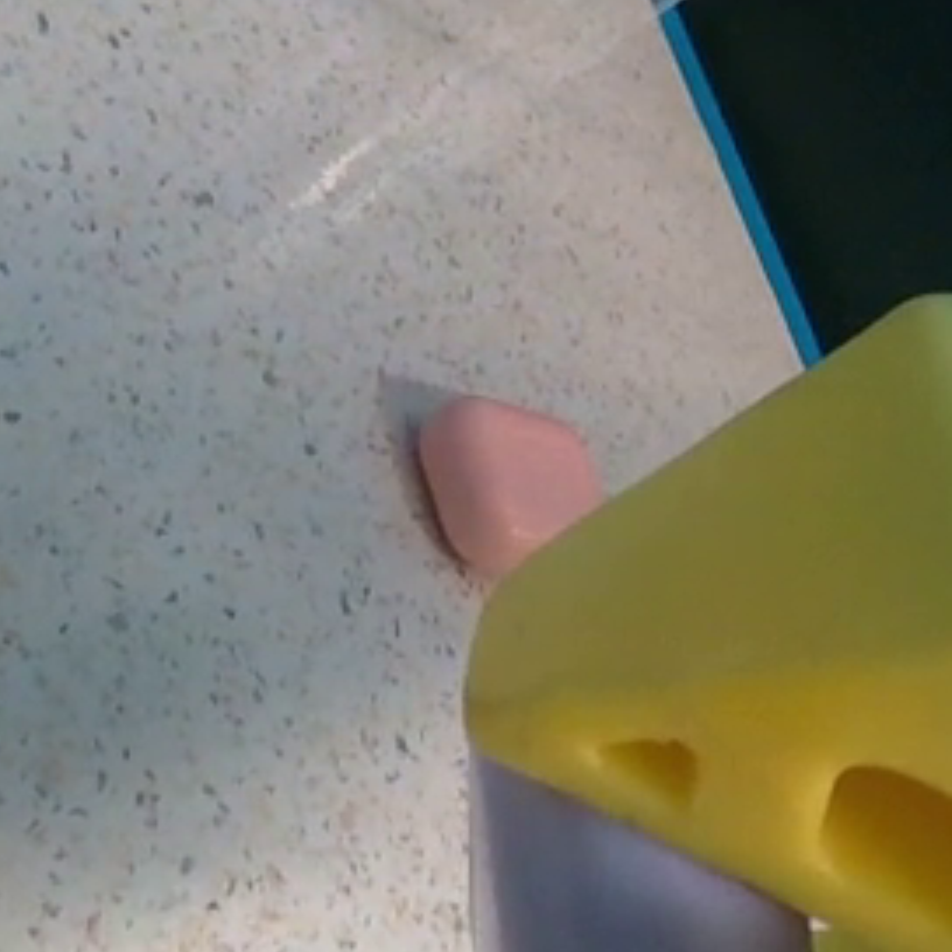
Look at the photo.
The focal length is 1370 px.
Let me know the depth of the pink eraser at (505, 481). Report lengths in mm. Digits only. 320
